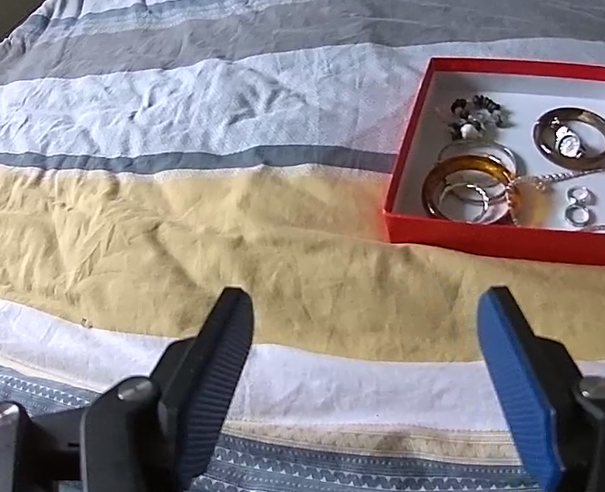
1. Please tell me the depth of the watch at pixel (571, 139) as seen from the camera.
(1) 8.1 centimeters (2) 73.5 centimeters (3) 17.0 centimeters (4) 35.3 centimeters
(4) 35.3 centimeters
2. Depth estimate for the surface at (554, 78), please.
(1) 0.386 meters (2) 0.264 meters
(1) 0.386 meters
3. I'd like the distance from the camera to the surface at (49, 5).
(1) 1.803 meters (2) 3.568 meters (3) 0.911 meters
(3) 0.911 meters
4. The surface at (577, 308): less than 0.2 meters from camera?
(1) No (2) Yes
(1) No
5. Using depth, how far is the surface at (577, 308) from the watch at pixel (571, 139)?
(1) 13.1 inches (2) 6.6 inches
(2) 6.6 inches
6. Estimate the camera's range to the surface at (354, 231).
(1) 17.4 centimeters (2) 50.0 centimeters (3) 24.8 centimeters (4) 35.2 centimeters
(4) 35.2 centimeters
